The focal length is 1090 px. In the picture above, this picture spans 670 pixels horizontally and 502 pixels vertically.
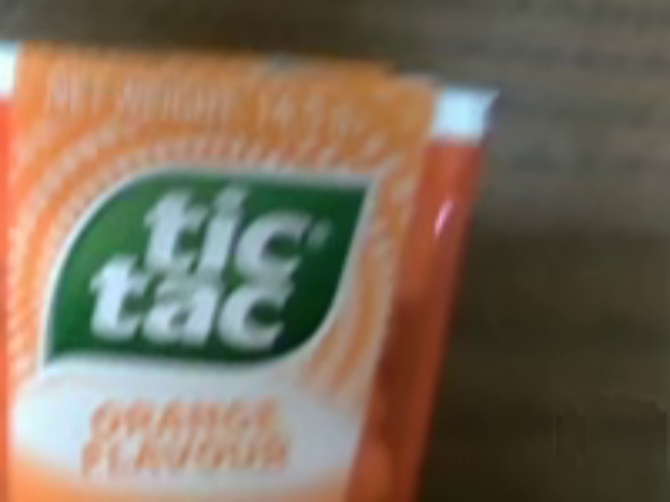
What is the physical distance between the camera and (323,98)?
65mm

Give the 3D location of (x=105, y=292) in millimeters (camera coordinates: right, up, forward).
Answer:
(-14, -3, 64)

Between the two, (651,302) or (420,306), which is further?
(651,302)

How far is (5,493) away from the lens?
66 mm

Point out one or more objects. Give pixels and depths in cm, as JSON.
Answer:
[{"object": "orange candy box", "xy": [192, 486], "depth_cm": 6.7}]

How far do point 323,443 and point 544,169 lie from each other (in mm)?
43

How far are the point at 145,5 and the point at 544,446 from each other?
55 millimetres

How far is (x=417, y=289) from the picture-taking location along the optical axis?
0.227ft

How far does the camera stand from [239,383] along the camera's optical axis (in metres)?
0.067

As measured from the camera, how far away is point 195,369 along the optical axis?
66mm

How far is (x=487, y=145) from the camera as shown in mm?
101

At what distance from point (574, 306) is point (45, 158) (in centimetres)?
5.9

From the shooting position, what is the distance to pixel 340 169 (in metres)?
0.066

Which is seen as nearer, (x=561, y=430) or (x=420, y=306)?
(x=420, y=306)

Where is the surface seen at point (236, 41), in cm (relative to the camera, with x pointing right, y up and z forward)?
(-0.8, 1.8, 9.3)

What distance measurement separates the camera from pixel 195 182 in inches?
2.51
